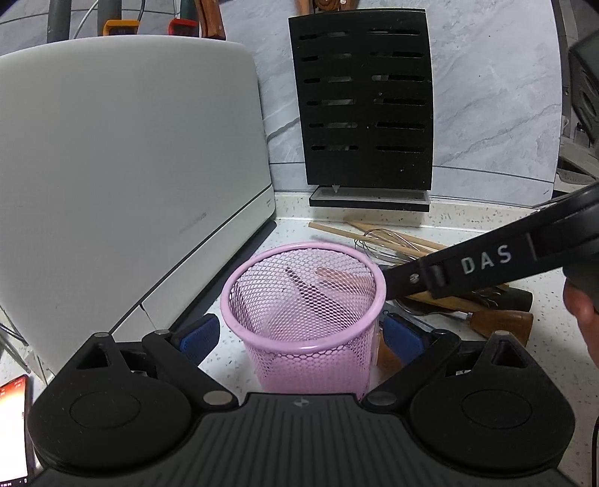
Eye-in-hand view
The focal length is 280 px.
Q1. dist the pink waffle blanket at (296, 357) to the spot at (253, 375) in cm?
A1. This image doesn't seem to have a pink waffle blanket in it.

Q2. Point to the black slotted knife block, then give the depth in cm.
A2. (363, 100), 28.2cm

Q3. Find a white appliance and give the pixel.
A3. (124, 180)

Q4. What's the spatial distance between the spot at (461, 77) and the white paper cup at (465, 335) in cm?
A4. I'd need a view that shows the white paper cup, and this one doesn't.

